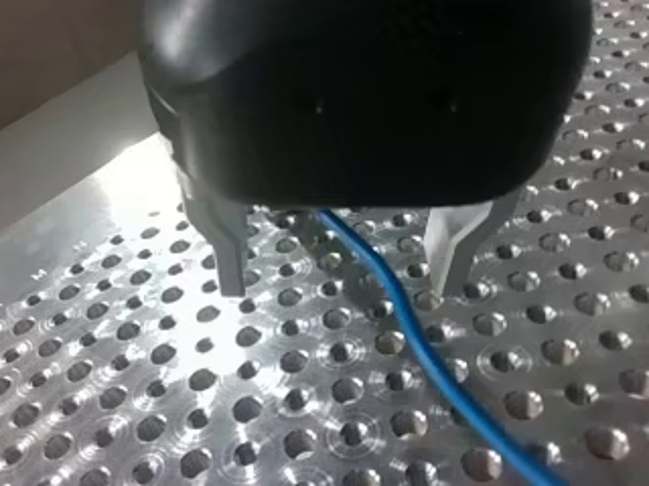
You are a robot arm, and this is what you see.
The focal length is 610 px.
Q: Give me the depth of the spot at pixel [368, 213]. Give it in cm. No need to be exact. Leave out the unit.
A: 23
Q: Give me the depth of the spot at pixel [17, 373]. Give it in cm. No need to be exact. Leave out the unit.
A: 20
Q: Give me the depth of the spot at pixel [577, 156]. Give it in cm. No need to be exact. Leave out the unit.
A: 23
Q: Give me the depth of the spot at pixel [410, 331]. Give it in cm. No need to be exact. Leave out the unit.
A: 18
Q: Give me the depth of the spot at pixel [307, 254]. Give it in cm. No need to be exact. Leave out the unit.
A: 22
